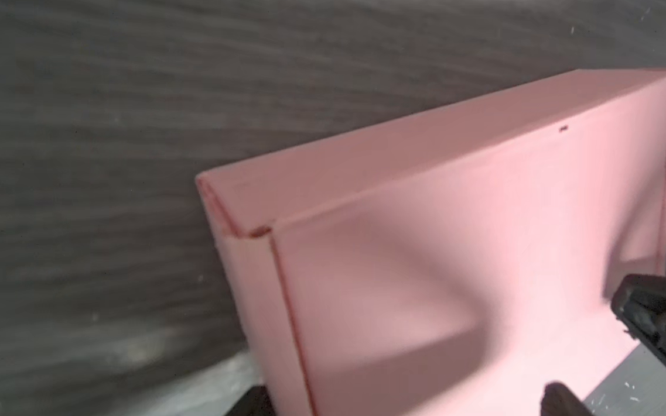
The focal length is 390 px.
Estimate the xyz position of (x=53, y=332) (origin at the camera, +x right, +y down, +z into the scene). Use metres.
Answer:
(-0.057, 0.024, 0.097)

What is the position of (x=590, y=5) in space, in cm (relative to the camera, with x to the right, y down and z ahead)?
(10.2, -7.6, 13.7)

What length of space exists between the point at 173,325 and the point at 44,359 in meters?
0.024

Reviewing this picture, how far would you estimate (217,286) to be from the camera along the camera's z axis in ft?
0.357

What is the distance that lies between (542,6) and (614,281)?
3.71 inches

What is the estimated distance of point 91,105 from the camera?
3.47 inches

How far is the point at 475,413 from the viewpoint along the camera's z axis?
10.0 cm

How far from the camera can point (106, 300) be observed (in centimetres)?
9.9

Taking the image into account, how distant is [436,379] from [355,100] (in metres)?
0.071

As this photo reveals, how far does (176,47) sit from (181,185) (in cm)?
2.9

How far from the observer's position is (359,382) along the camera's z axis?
8.1 centimetres

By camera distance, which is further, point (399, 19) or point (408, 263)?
point (399, 19)

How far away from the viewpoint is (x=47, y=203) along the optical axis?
0.090m

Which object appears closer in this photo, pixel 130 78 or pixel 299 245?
pixel 299 245

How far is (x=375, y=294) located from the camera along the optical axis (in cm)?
7.7

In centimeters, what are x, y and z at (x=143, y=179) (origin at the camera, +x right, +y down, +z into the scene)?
(-4.0, -0.6, 9.5)

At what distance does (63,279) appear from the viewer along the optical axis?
9.5 centimetres

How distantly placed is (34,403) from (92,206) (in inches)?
1.64

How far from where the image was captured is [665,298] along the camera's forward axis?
0.347 feet

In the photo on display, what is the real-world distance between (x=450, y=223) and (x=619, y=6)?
14.4cm

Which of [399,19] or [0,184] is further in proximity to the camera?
[399,19]
